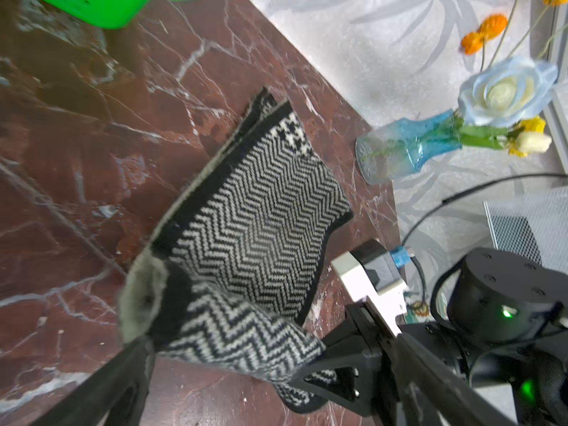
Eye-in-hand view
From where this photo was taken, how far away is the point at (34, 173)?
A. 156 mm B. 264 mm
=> A.
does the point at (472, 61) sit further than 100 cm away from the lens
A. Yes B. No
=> B.
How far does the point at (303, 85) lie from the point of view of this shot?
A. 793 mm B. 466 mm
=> B.
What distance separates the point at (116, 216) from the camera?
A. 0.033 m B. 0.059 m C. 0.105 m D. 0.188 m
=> D.
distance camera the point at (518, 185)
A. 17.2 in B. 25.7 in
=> B.
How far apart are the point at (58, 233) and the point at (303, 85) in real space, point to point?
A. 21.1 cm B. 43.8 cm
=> B.
